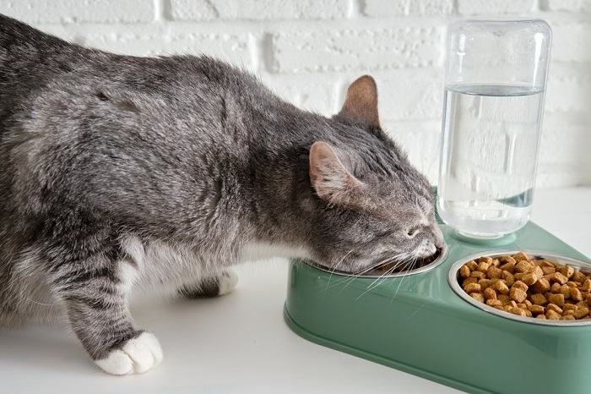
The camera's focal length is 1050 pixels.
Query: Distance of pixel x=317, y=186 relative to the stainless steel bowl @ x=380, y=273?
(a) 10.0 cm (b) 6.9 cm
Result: (a)
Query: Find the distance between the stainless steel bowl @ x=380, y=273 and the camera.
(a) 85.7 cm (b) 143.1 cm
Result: (a)
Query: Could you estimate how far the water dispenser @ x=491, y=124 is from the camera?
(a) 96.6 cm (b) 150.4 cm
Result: (a)
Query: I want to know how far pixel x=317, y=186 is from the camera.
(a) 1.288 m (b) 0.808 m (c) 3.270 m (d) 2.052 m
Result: (b)
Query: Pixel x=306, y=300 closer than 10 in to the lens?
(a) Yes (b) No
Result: (b)
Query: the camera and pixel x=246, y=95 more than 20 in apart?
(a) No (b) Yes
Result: (b)
